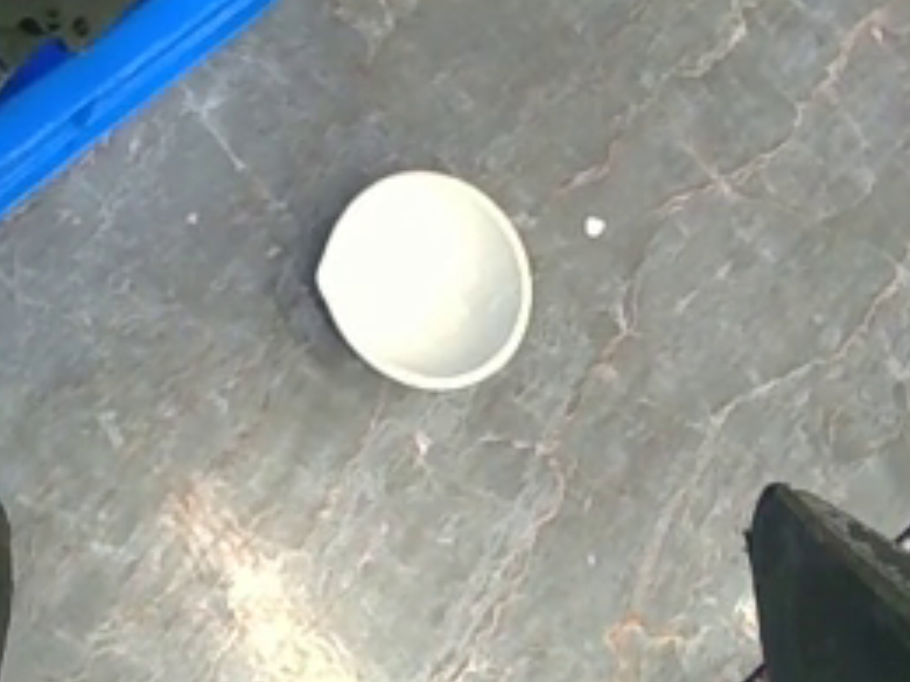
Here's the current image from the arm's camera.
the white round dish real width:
7 centimeters
